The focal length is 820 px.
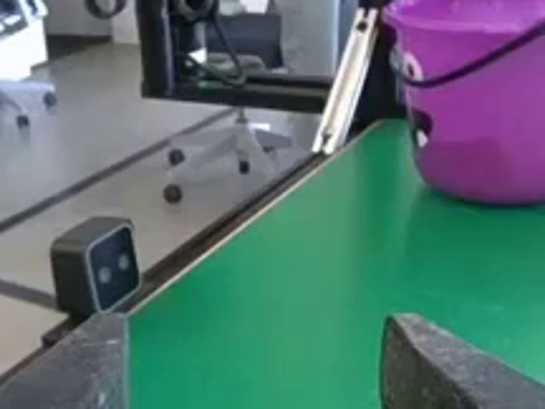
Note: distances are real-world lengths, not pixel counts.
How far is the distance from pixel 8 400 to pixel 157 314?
0.390m

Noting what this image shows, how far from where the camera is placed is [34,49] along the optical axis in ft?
15.213

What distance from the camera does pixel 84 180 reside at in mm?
3229

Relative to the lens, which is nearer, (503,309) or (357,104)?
(503,309)

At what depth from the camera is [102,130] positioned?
12.576ft

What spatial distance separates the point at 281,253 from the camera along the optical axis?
0.533 m

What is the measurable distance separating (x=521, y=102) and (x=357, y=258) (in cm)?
14.7

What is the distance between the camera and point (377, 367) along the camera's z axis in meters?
0.407

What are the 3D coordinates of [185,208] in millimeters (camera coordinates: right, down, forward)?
(-320, 15, 2937)

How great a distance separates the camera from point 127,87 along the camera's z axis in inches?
172.37

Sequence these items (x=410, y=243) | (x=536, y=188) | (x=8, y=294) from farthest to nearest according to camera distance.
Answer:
(x=8, y=294) > (x=536, y=188) > (x=410, y=243)

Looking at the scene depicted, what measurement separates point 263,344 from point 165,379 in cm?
5.7

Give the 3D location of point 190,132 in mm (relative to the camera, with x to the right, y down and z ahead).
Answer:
(-381, -324, 3715)

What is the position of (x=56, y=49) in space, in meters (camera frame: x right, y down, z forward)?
(-1.400, -1.000, 5.211)

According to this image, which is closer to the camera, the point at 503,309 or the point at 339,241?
the point at 503,309

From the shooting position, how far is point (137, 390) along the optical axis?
0.392 meters

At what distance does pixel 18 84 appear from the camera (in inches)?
176.24

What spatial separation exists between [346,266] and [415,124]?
0.147 metres

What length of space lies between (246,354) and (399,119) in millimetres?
450

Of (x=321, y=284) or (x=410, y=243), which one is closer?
(x=321, y=284)

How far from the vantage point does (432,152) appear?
1.966 ft

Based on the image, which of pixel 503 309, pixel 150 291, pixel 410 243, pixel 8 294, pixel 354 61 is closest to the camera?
pixel 503 309

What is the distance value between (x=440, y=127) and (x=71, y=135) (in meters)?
3.390
